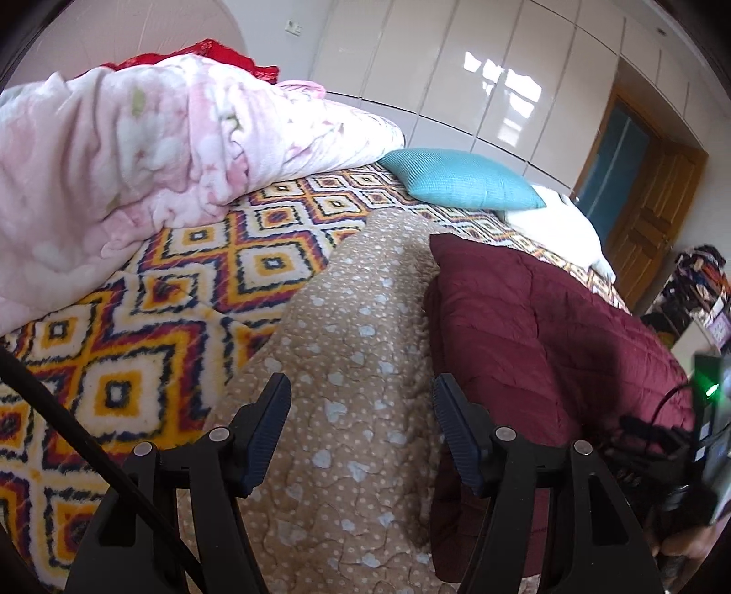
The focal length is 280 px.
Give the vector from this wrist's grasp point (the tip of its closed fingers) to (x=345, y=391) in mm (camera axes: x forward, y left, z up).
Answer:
(85, 15, -33)

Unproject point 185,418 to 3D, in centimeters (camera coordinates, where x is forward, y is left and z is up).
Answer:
(16.1, 12.8, -8.1)

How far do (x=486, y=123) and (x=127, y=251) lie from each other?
6.693 feet

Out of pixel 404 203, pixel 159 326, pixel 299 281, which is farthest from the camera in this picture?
pixel 404 203

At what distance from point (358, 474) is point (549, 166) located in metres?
2.246

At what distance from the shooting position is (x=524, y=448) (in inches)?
2.59

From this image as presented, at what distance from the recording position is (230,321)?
0.235 m

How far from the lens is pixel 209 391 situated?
0.603 feet

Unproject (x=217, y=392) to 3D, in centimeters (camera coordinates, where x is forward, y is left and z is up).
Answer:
(18.6, 11.1, -6.6)

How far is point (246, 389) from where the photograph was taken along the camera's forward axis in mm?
189

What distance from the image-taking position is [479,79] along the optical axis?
1.309m

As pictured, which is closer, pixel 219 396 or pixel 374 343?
pixel 219 396

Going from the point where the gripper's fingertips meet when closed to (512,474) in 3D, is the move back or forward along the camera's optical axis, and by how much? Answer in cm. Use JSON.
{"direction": "back", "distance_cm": 7.3}

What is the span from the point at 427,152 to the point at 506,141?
52.87 inches

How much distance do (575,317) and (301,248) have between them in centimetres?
35.2

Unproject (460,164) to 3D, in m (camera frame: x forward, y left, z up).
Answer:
(0.662, -0.259, 0.379)

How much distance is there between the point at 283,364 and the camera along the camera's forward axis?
0.217 metres

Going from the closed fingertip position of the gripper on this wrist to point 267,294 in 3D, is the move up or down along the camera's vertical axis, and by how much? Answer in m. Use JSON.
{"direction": "up", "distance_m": 0.046}

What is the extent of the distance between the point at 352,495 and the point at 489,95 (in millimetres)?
2126

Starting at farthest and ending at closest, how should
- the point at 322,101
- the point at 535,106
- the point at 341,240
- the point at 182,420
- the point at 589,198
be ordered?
the point at 589,198, the point at 535,106, the point at 322,101, the point at 341,240, the point at 182,420

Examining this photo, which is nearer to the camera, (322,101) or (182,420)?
(182,420)

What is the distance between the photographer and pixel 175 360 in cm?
19.2

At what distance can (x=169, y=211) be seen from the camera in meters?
0.318

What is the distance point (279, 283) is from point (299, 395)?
0.481 feet

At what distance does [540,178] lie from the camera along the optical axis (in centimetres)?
162.8

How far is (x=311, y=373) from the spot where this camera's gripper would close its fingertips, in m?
0.100

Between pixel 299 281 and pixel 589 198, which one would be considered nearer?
pixel 299 281
